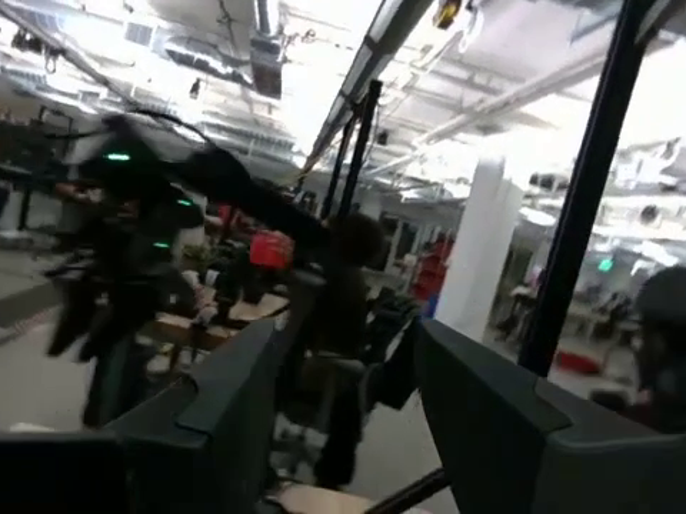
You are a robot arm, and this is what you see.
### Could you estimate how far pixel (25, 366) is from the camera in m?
2.68

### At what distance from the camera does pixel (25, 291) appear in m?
3.83

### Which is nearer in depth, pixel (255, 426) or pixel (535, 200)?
pixel (255, 426)

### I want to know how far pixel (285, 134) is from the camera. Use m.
5.12

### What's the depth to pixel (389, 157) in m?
5.36

